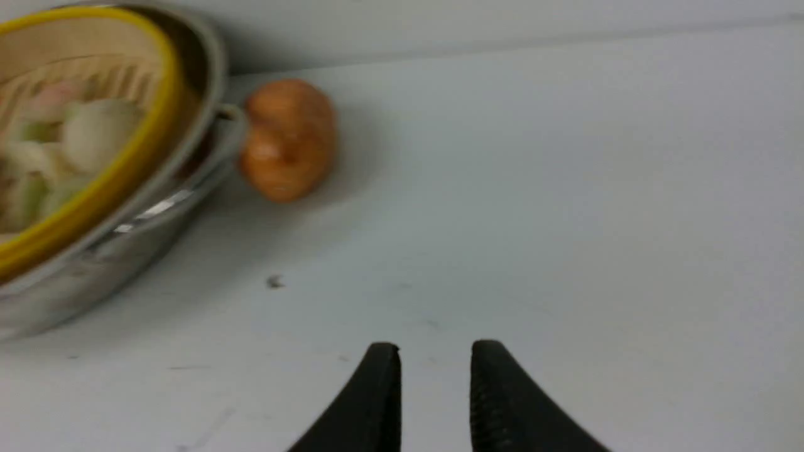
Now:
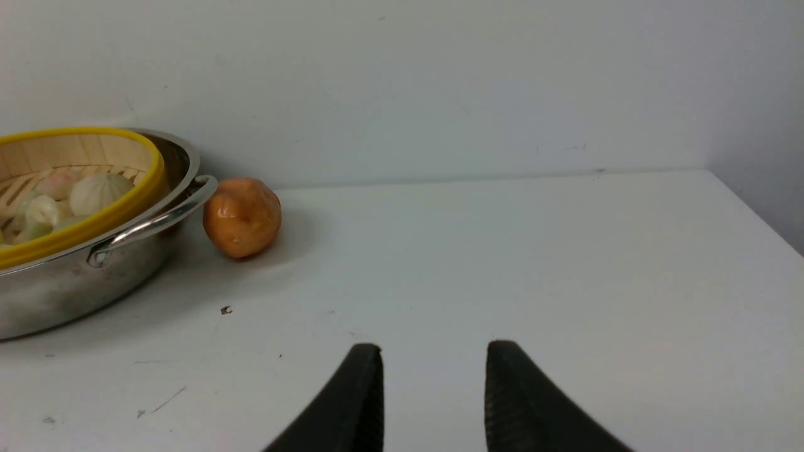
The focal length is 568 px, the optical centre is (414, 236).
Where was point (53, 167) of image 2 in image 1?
[48, 65]
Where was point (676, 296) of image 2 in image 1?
out of view
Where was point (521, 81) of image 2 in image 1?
out of view
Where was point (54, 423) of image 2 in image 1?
out of view
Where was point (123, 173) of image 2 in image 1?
[134, 70]
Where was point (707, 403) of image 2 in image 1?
out of view
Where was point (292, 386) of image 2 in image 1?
hidden
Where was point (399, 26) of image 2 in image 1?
out of view
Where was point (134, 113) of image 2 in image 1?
out of view
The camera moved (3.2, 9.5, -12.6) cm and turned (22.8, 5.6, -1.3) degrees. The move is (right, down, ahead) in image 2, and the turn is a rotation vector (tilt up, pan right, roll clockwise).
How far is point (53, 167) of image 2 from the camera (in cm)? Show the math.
In image 1: (48, 65)
Lens distortion: small
Without the rotation = (48, 65) rotated by (-22.8, -5.6, 1.3) degrees = (-17, 284)
Shift in y = 284 − 167 = 117 px
Pixels from centre = 284 − 236 = 48 px
Depth = (focal length × move down − pixels from centre × move ahead) / shift = (568 × 9.5 − 48 × (-12.6)) / 117 = (5396 − (-604.8)) / 117 = 6000.8 / 117 = 51.3 cm
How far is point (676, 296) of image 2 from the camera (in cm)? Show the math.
In image 1: out of view, so can't triangulate
Estimated depth ≈ 38.8 cm
